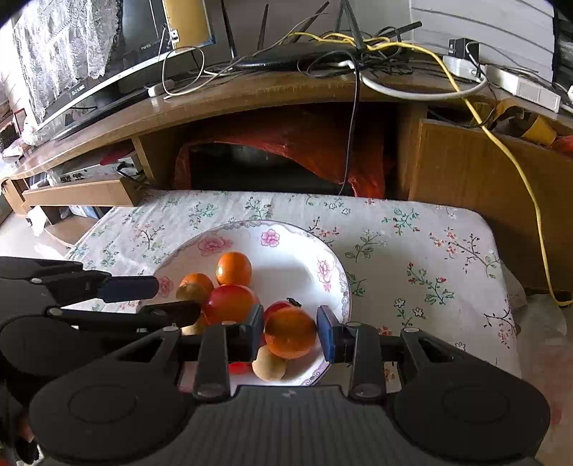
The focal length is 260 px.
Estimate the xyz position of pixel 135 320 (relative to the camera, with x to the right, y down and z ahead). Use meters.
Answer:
(-0.077, 0.036, 0.115)

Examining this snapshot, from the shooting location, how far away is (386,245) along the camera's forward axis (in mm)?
255

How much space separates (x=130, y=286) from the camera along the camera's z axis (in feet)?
0.551

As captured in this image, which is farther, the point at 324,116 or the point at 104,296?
the point at 324,116

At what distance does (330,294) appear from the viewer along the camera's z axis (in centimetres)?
20.5

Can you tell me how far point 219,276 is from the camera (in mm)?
224

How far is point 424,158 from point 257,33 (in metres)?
0.511

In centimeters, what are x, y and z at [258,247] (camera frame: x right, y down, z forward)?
(-3.0, -0.2, 26.0)

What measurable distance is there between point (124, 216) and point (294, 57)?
0.364 metres

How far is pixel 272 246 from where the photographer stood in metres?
0.256

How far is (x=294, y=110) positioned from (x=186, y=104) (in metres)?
0.182

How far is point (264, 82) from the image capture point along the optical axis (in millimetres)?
288

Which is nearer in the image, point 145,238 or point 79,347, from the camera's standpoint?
point 79,347

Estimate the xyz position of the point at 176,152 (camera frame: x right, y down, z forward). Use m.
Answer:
(-0.201, -0.173, 0.428)

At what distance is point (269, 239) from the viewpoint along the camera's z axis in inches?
10.10

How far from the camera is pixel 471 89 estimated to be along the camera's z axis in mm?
207

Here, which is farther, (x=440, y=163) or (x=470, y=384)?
(x=440, y=163)

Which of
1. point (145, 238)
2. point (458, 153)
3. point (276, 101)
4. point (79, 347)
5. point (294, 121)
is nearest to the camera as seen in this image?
point (79, 347)

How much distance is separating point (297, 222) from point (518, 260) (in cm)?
32.5

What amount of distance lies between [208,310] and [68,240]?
2.513ft

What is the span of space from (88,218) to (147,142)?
519mm

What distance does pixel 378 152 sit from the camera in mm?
418

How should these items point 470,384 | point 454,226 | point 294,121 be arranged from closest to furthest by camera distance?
point 470,384 < point 454,226 < point 294,121
